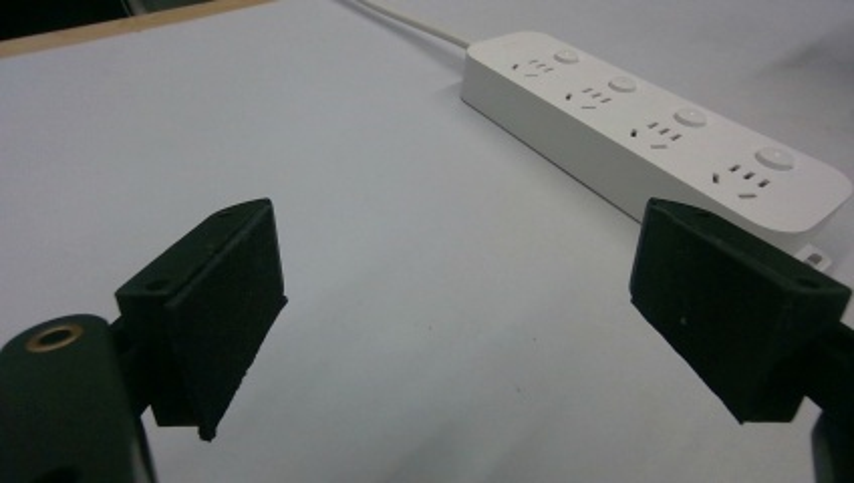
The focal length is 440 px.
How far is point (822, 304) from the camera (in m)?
0.065
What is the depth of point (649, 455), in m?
0.135
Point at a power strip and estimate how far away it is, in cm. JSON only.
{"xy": [655, 131], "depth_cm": 21.4}
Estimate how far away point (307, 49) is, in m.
0.346
